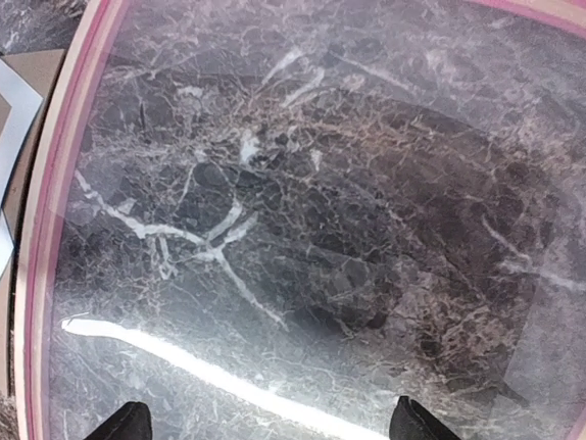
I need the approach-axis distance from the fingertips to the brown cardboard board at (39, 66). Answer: ~18.6 cm.
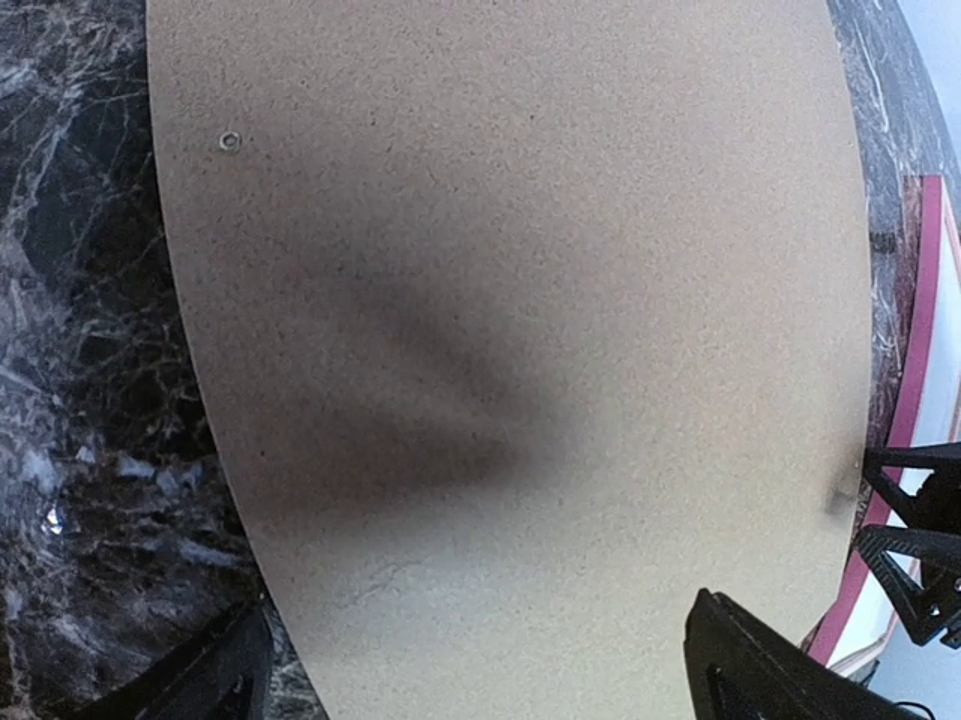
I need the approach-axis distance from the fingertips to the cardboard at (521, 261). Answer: ~4.7 cm.
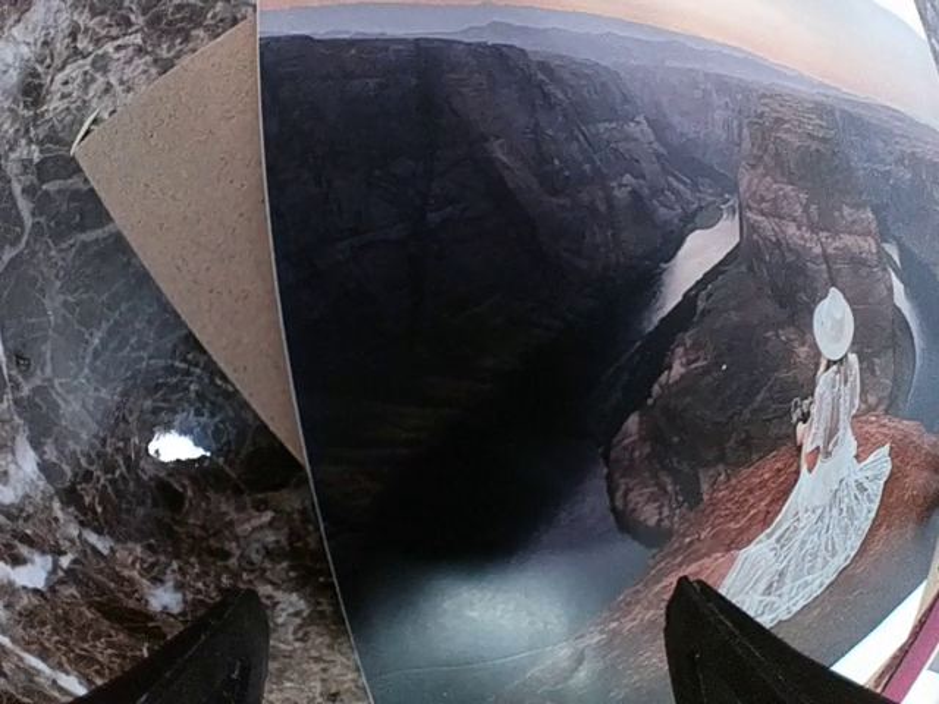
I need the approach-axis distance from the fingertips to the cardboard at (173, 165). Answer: ~2.1 cm.
